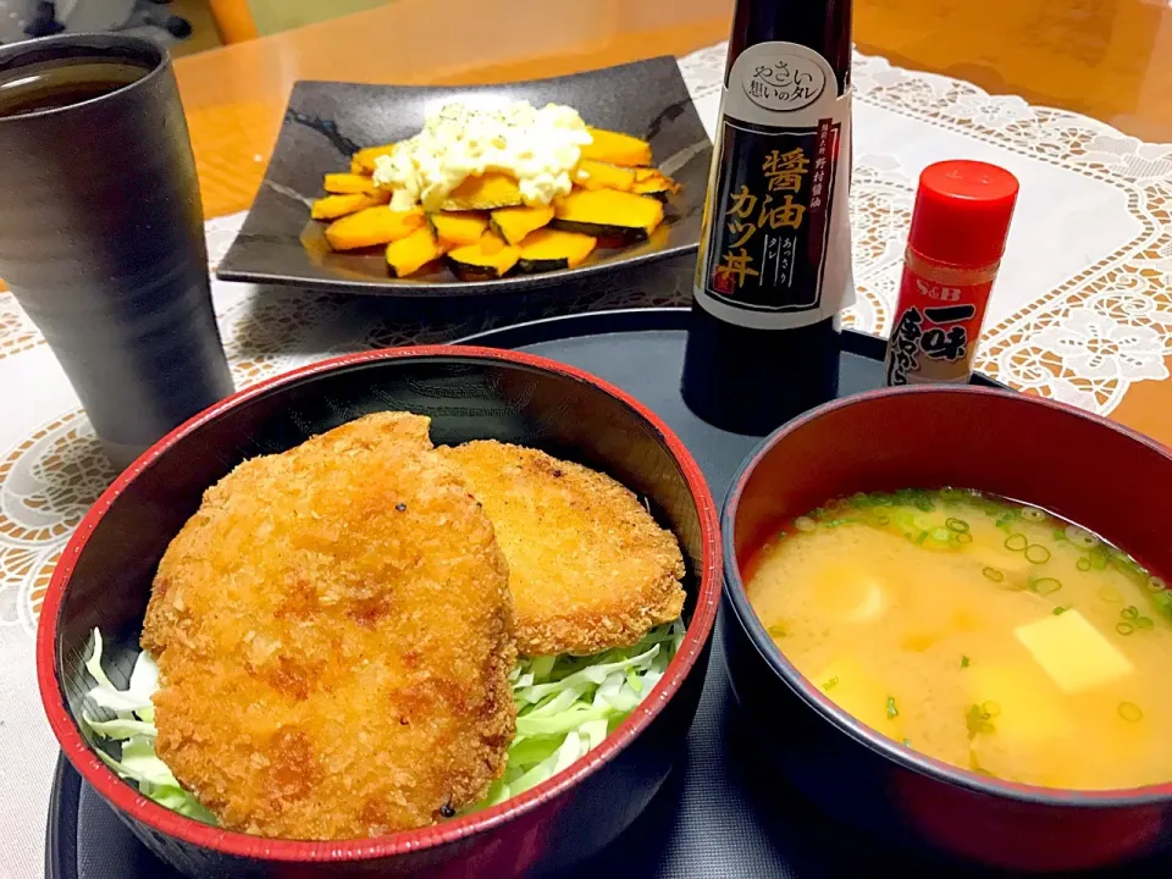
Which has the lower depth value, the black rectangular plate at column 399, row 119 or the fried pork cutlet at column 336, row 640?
fried pork cutlet
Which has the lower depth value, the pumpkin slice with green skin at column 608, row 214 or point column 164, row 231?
point column 164, row 231
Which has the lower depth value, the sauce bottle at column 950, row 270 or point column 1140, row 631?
point column 1140, row 631
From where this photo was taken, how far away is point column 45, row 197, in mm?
383
